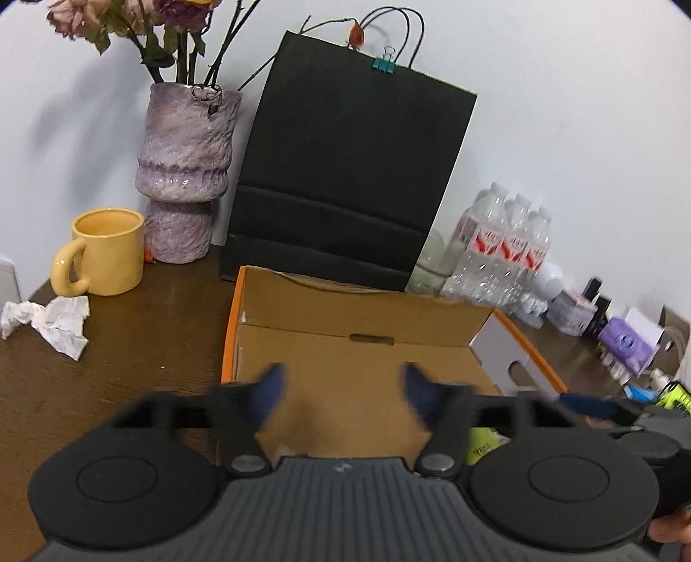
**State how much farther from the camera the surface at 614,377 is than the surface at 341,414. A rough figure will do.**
21 centimeters.

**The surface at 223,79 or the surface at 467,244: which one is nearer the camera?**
The surface at 223,79.

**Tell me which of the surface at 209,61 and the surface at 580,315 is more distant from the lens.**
The surface at 580,315.

